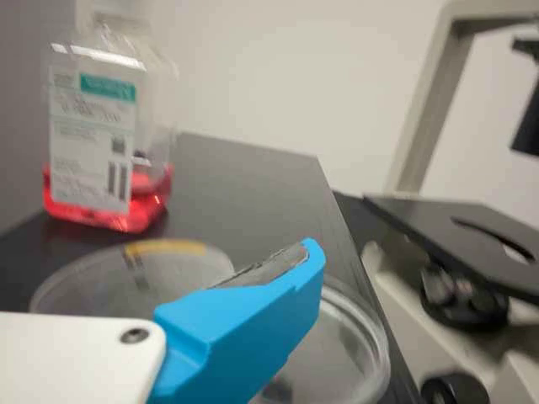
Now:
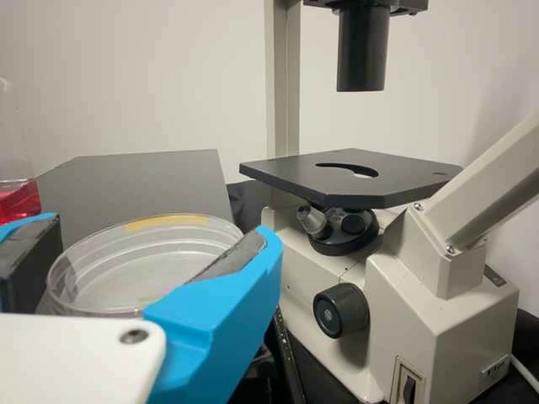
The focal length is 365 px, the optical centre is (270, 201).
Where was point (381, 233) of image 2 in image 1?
[515, 324]
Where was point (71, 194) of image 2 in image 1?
[188, 180]
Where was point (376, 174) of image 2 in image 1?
[532, 259]
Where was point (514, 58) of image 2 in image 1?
out of view
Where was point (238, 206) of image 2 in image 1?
hidden
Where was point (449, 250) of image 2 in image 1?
out of view
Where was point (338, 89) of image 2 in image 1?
[514, 147]
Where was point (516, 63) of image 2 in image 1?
out of view
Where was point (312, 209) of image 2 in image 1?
[443, 274]
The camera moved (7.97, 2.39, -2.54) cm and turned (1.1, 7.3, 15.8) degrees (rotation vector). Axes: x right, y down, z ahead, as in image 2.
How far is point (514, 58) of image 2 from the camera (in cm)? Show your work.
In image 1: out of view, so can't triangulate
Depth by eye ≈ 45.6 cm
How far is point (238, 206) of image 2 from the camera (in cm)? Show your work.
In image 1: hidden, so can't triangulate
Depth by eye ≈ 81.2 cm
